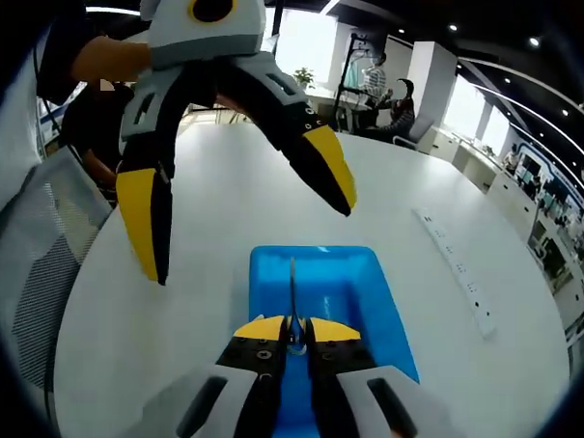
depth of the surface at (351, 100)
Somewhere near 185.2 cm.
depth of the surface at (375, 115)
Somewhere near 196.3 cm.
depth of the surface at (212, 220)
Somewhere near 27.3 cm.
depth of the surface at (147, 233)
Somewhere near 6.4 cm.
